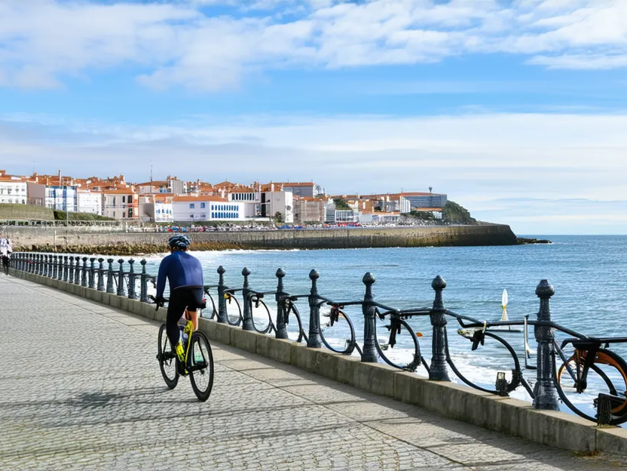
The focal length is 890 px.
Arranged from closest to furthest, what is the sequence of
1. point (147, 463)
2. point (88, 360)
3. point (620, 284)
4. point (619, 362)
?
point (147, 463) < point (619, 362) < point (88, 360) < point (620, 284)

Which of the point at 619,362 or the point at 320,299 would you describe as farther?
the point at 320,299

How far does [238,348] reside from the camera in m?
13.3

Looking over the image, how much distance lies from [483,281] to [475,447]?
55.8 metres

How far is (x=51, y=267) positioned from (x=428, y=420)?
1150 inches

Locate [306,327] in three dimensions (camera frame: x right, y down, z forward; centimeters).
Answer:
(-19, 239, 2313)

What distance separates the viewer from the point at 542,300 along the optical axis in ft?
23.1

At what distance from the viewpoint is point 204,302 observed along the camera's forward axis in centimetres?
957

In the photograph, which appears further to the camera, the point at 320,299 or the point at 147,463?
the point at 320,299

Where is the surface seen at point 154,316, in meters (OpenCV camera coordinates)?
(-3.24, 1.65, 18.03)

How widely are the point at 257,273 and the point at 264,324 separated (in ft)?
185

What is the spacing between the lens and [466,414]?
7.83m

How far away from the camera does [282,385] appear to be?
9637 mm

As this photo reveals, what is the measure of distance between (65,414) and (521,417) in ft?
12.8

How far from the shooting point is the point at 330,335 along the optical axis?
2245 cm

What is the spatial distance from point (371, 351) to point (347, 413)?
1.66 metres

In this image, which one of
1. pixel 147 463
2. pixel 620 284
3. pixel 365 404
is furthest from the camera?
pixel 620 284

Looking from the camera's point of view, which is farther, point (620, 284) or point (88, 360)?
point (620, 284)

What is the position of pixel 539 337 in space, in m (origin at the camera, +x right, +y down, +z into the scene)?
(1.77, 0.80, 7.14)

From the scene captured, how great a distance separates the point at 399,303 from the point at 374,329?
104ft

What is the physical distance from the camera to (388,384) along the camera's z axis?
29.8 ft

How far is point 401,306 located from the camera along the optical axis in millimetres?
39525

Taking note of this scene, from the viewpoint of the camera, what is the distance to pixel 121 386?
374 inches
